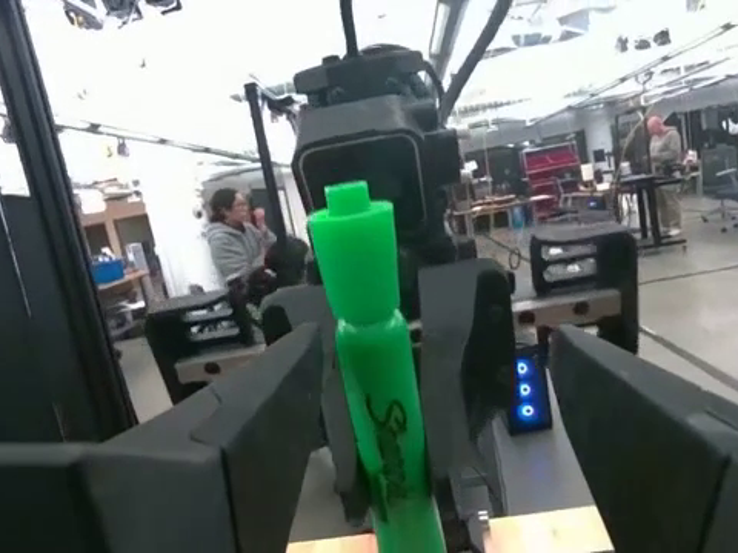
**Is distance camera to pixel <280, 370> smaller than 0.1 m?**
yes

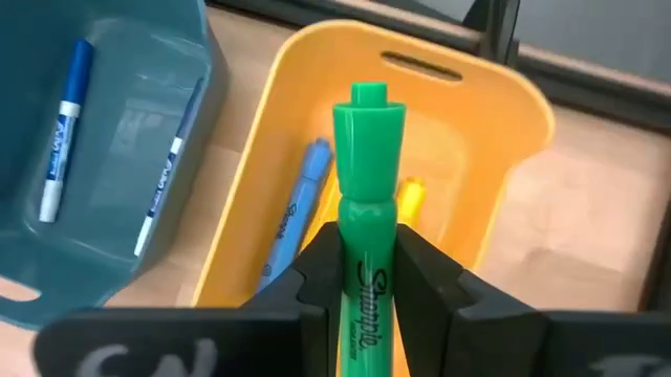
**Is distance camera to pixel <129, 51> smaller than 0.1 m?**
no

